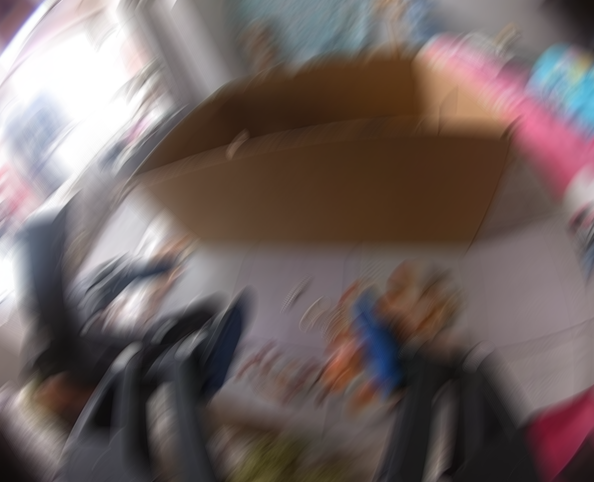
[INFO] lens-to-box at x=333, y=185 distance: 12.6 centimeters.
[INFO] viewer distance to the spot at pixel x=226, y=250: 23.3 centimeters.
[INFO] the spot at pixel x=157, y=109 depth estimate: 124.0 centimeters.
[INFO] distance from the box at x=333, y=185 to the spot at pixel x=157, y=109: 186.0 centimeters.
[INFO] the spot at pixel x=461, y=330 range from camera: 12.3 centimeters.
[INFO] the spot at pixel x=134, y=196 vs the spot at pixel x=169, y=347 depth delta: 154.2 centimeters.
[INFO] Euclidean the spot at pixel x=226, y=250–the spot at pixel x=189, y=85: 186.9 centimeters.
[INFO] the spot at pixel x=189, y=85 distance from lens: 132.3 centimeters.
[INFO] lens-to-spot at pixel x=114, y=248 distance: 128.9 centimeters.
